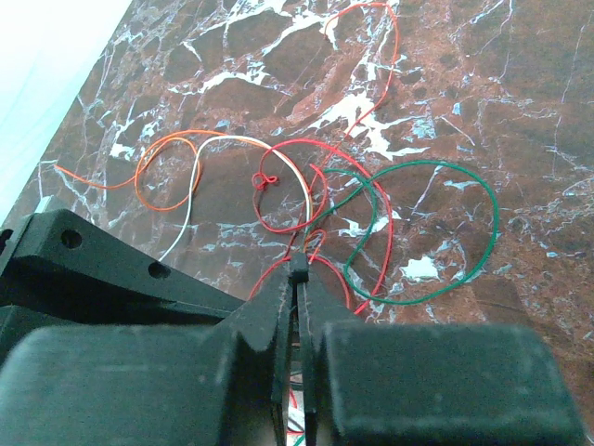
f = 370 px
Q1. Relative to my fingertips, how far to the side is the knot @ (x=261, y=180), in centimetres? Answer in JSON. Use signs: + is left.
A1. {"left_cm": 2.6}

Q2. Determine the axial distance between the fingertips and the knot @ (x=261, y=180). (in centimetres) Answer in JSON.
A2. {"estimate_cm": 13.7}

